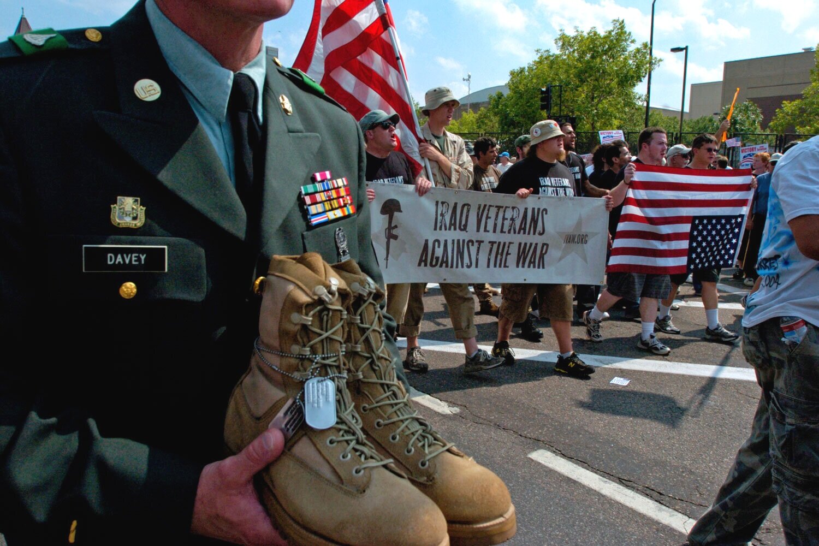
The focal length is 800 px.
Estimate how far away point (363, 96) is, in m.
4.835
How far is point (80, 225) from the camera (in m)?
1.683
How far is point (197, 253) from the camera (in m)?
1.746
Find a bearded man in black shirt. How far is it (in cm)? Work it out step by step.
Pixel: (391, 173)
Endpoints: (381, 110), (413, 370)
Apparent size = √((413 - 381)² + (370 - 110)²) = 262 px
True size ≈ 163.8 cm
Distance = focal length · true size / apparent size = 800 · 163.8 / 262 = 500.2 cm
